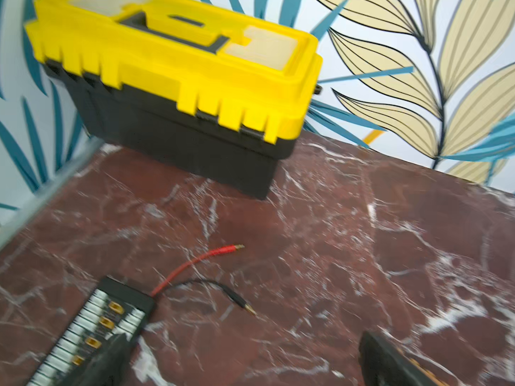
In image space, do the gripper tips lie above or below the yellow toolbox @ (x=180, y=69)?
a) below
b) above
a
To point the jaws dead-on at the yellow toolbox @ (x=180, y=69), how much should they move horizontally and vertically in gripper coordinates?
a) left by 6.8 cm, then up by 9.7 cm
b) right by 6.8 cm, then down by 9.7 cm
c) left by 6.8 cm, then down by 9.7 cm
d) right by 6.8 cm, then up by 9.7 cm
a
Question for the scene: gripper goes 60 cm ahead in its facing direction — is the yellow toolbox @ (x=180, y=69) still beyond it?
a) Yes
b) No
b
